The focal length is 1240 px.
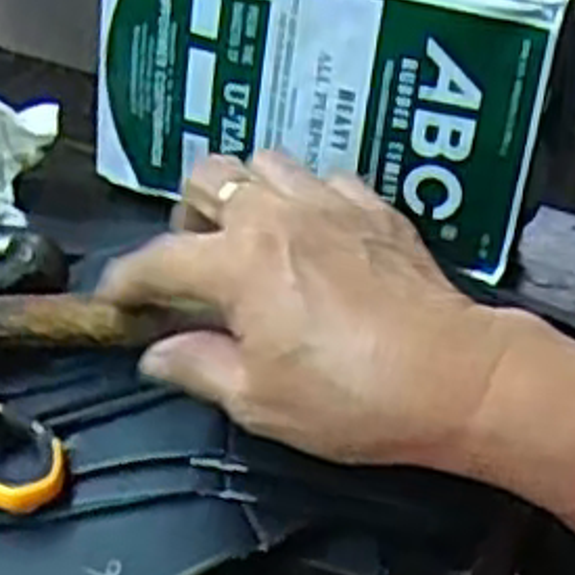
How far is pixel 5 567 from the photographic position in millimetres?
437

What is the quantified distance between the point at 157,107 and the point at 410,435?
32.9 cm

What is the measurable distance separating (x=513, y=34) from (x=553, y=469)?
0.900 feet

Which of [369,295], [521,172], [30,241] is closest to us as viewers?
[369,295]

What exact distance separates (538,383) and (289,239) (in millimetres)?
85

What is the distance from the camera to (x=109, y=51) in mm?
639

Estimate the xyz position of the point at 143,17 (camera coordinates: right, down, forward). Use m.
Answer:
(-0.072, -0.135, 0.621)

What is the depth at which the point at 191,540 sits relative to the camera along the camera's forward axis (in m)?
0.440

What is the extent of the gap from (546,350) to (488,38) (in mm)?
248

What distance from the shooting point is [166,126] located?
641 mm

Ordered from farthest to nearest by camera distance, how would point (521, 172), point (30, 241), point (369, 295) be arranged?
point (521, 172) > point (30, 241) > point (369, 295)

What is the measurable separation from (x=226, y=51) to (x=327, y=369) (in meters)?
0.296

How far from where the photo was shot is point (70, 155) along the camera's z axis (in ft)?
2.384

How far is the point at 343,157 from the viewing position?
61.4 cm

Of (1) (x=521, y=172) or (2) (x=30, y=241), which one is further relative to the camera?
(1) (x=521, y=172)

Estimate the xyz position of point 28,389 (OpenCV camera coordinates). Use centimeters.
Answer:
(-9.8, 3.9, 48.1)

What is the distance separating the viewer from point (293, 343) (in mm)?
360

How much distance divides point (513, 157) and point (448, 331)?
0.830 ft

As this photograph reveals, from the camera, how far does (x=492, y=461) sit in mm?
355

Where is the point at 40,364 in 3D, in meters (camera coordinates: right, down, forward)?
(-0.095, 0.030, 0.488)

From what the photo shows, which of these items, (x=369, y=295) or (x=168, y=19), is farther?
(x=168, y=19)

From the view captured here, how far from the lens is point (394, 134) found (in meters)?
0.605
